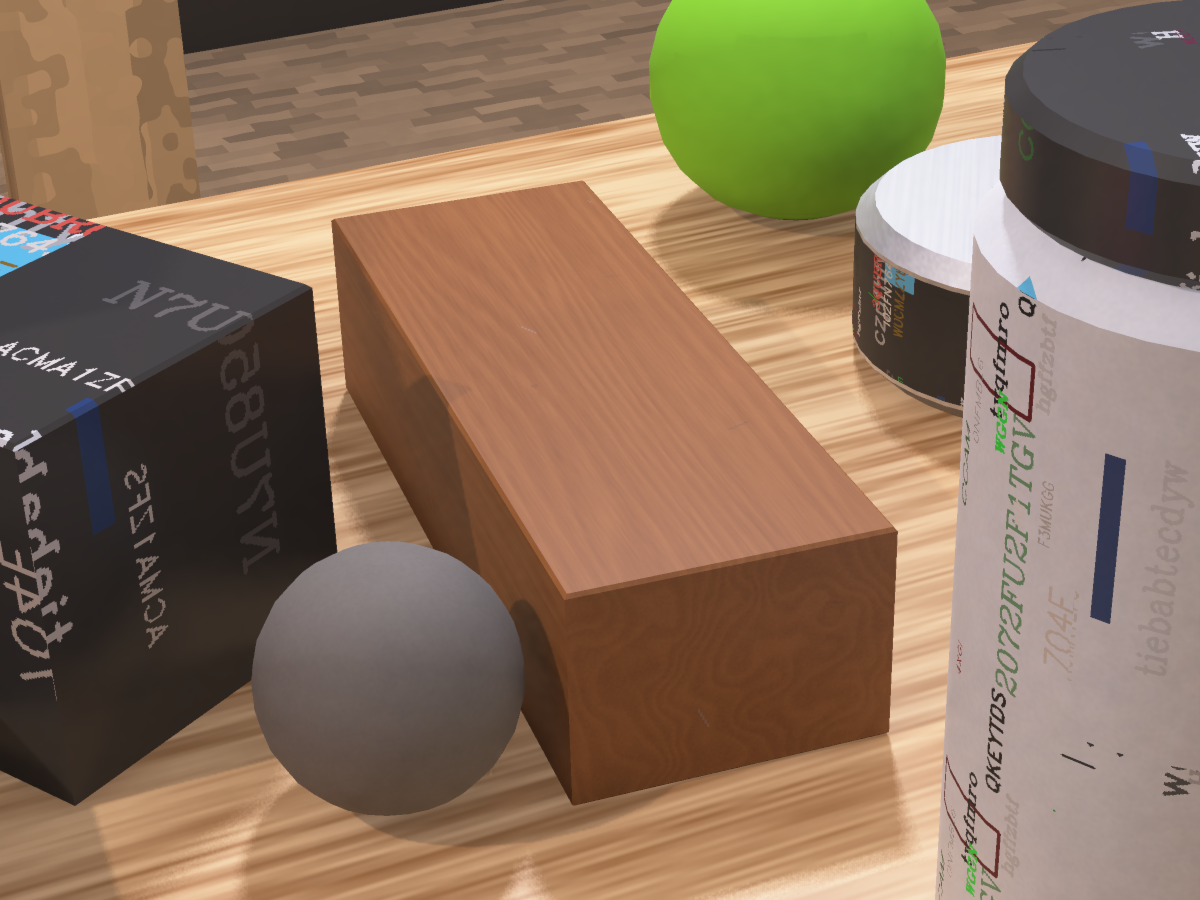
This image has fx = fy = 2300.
The spot at (1125, 0) is at a depth of 290cm.
By my estimate, the ball at (388, 678) is 34cm from the camera.
The distance between the camera and the block at (616, 490) comes out to 37cm.
The distance from the spot at (83, 575) to the spot at (428, 431) is 8cm.
The vector from the block at (616, 490) to the spot at (341, 272) has a length of 12cm.
From where the picture was taken, the spot at (428, 431) is about 42cm away.
The distance of the ball at (388, 678) from the spot at (715, 477) is about 7cm.
Checking the spot at (341, 272) against the spot at (83, 575), the one with less depth is the spot at (83, 575).
